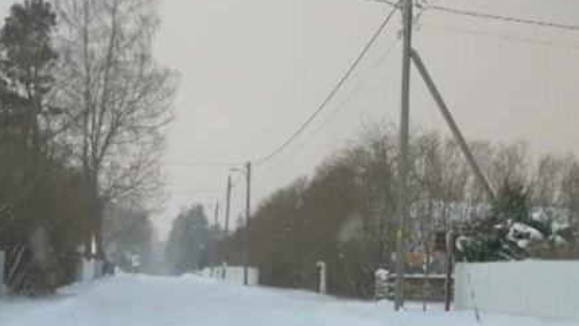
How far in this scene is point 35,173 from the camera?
34321 millimetres

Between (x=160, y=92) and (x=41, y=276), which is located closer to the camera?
(x=41, y=276)

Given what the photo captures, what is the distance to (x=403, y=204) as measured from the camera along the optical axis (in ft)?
105

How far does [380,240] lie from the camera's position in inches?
1938

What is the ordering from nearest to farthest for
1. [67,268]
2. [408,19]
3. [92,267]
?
1. [408,19]
2. [67,268]
3. [92,267]

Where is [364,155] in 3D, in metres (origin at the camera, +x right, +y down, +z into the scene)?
(3.86, -0.38, 53.96)

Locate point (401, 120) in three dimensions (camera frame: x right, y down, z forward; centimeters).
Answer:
(342, -129, 3169)

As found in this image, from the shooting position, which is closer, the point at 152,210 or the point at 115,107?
the point at 115,107

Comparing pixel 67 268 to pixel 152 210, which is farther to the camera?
pixel 152 210

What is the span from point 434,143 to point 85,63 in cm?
2031

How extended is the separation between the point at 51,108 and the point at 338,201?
1575 cm

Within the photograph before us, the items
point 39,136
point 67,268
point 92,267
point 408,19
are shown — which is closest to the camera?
point 408,19

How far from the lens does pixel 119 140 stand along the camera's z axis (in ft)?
186

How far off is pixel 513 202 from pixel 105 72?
28.2m

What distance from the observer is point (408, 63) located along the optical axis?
31783mm

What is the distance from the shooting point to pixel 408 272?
42948 mm

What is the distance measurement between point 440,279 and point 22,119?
22867 mm

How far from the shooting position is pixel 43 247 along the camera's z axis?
111 feet

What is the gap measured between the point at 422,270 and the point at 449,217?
885cm

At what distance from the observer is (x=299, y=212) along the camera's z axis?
219 feet

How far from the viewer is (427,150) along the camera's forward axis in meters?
58.7

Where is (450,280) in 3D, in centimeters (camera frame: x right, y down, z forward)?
(499, 366, 3238)

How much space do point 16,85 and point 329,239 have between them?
18584 mm
